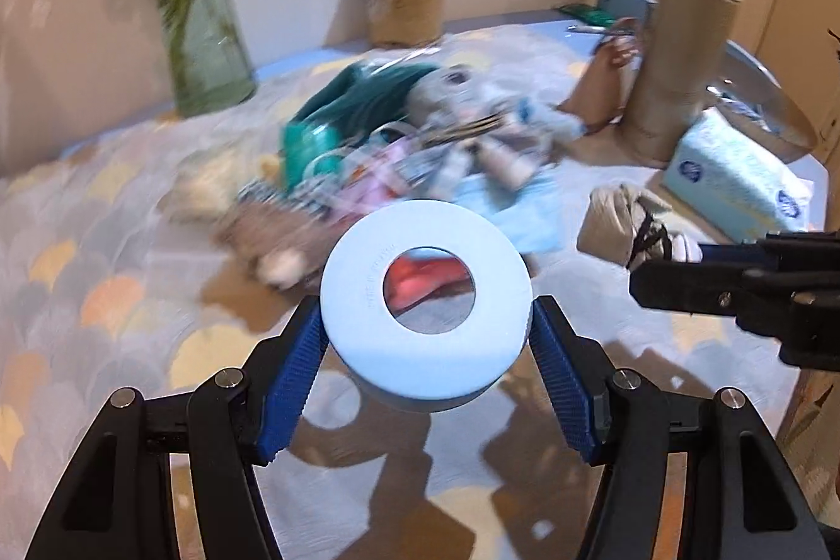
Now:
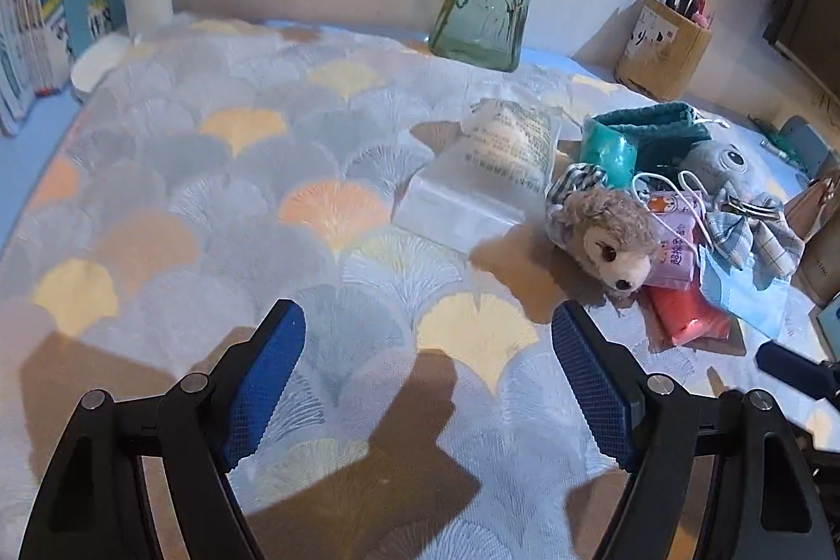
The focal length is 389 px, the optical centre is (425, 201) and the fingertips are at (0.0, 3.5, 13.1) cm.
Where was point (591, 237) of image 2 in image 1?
[243, 254]
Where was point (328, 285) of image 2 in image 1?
[113, 361]
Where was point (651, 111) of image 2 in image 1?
[336, 84]
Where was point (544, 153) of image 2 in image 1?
[230, 183]
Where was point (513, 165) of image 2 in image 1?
[203, 210]
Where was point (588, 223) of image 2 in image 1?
[233, 244]
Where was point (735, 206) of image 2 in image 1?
[444, 136]
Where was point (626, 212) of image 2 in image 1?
[250, 222]
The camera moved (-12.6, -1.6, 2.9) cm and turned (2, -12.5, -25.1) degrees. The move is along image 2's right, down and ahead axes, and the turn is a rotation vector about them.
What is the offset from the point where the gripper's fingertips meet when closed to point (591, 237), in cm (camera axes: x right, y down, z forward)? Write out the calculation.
Same point in image 1: (243, 254)
Lens distortion: too large to triangulate
Estimated depth ≈ 15.7 cm
Right of the camera ≈ 7.2 cm
Down from the camera ≈ 1.6 cm
From the fingertips = (right, down, depth) - fingertips = (7.2, 1.6, 15.7) - (0.0, 3.5, 13.1) = (7.2, -1.9, 2.6) cm
Between the fingers? no
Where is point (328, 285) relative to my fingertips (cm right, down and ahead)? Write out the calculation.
Same point in image 1: (113, 361)
Lens distortion: too large to triangulate
Estimated depth ≈ 16.6 cm
Right of the camera ≈ -4.3 cm
Down from the camera ≈ 3.7 cm
From the fingertips = (right, down, depth) - fingertips = (-4.3, 3.7, 16.6) - (0.0, 3.5, 13.1) = (-4.3, 0.2, 3.5) cm
Between the fingers? no
